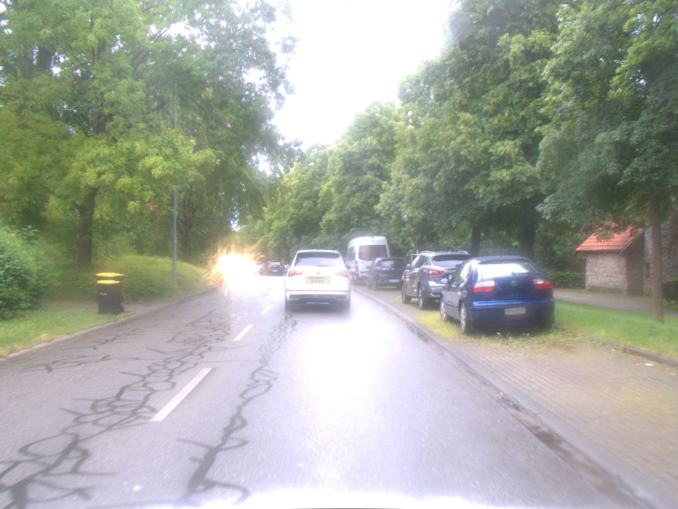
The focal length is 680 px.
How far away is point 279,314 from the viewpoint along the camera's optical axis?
1764 centimetres

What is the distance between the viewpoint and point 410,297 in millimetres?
21877

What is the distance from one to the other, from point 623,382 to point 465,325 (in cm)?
533

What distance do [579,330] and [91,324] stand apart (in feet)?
34.0

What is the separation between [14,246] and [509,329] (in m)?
10.7

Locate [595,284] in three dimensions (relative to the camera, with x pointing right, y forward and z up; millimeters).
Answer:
(15918, 42333, -1786)

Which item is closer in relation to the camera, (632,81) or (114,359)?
(114,359)

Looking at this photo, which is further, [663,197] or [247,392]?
[663,197]

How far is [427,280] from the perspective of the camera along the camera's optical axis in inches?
756

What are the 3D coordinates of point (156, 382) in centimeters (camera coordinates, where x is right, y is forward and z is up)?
(-218, 820, -146)

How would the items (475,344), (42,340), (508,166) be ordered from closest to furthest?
(475,344), (42,340), (508,166)

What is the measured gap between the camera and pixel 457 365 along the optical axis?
31.2 ft

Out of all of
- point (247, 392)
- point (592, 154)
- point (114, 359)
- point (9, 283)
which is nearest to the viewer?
point (247, 392)

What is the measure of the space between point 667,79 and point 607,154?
225cm

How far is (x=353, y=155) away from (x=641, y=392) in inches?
2121

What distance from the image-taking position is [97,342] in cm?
1262

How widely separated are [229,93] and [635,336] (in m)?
15.0

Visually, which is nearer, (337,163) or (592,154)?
(592,154)

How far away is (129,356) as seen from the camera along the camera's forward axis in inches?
419

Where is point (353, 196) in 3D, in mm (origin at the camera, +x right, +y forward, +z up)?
(1244, 60777, 4893)

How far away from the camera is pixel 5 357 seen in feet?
35.6

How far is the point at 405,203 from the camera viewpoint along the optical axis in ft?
93.9

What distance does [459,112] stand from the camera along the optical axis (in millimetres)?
28511
